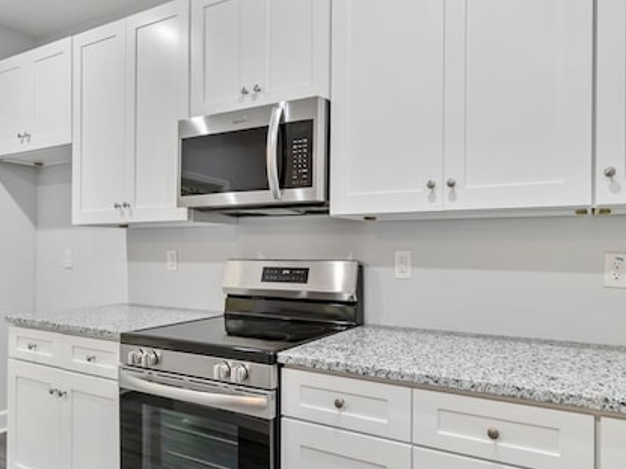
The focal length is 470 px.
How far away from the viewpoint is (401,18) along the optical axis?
1713 mm

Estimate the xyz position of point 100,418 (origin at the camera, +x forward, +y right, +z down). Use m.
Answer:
(2.10, -0.91, 0.80)

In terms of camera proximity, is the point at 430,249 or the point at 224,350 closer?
the point at 224,350

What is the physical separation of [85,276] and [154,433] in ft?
5.87

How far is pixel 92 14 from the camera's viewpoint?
3.31 m

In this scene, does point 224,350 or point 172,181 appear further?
point 172,181

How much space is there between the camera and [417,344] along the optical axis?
5.48 ft

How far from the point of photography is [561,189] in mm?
1408

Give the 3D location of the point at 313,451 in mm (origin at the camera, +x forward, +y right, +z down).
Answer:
(1487, 3, 696)

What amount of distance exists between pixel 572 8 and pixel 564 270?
0.88m

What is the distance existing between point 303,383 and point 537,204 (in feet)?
3.11

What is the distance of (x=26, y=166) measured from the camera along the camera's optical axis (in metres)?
3.63

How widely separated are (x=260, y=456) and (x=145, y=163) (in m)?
1.56

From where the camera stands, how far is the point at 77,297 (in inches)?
133

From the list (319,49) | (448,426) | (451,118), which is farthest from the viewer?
(319,49)

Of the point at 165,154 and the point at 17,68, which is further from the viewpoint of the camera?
the point at 17,68

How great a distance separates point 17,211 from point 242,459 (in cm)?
285

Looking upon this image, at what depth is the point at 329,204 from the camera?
1924 mm

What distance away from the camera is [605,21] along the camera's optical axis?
1.35 m

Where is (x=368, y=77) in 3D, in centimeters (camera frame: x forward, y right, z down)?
(178, 21, -58)

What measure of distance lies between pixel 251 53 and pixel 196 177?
587 millimetres

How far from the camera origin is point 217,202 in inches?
82.9

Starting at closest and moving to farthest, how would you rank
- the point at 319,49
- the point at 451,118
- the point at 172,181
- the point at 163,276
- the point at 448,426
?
the point at 448,426 < the point at 451,118 < the point at 319,49 < the point at 172,181 < the point at 163,276
